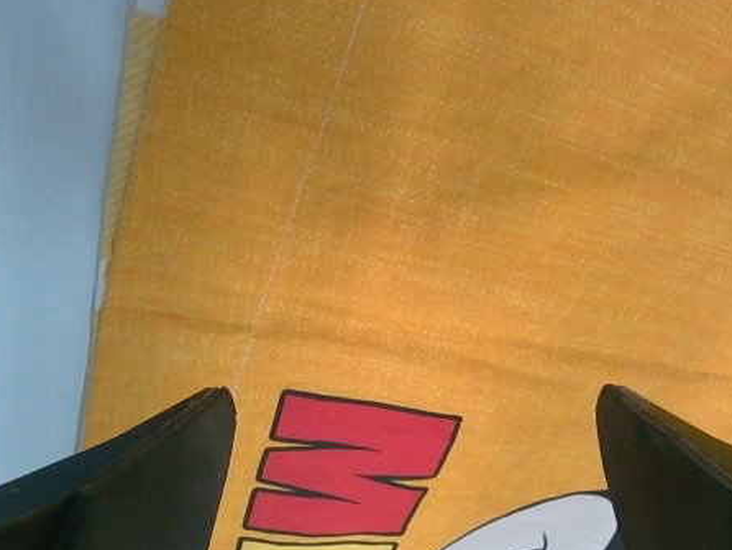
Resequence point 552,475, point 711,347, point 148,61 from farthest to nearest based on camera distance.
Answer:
point 552,475 > point 711,347 > point 148,61

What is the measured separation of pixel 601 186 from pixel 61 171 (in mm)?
168

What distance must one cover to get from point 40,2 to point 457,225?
0.130m

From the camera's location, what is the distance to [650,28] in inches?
7.63

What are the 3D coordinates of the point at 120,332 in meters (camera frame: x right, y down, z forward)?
(-0.079, 0.019, 0.212)

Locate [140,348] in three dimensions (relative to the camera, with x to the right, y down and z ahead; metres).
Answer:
(-0.075, 0.025, 0.216)

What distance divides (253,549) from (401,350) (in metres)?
0.116

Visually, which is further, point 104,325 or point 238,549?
point 238,549

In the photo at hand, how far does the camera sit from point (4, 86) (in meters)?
0.176

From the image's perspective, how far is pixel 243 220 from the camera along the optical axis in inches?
7.94

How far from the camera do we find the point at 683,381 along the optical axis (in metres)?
0.269

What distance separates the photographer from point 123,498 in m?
0.096

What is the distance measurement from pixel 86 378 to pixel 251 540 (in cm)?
10.4

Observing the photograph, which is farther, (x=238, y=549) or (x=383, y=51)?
(x=238, y=549)

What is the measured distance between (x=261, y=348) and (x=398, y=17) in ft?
0.377

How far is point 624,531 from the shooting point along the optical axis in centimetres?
12.4

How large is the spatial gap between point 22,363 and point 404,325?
0.419 feet

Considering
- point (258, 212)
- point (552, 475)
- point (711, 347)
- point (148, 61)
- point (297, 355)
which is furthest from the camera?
point (552, 475)

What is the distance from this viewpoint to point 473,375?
246mm

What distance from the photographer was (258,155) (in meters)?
0.193

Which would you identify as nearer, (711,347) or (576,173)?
(576,173)

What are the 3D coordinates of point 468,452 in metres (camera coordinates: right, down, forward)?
(0.044, 0.075, 0.265)

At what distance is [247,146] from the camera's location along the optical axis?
0.628ft
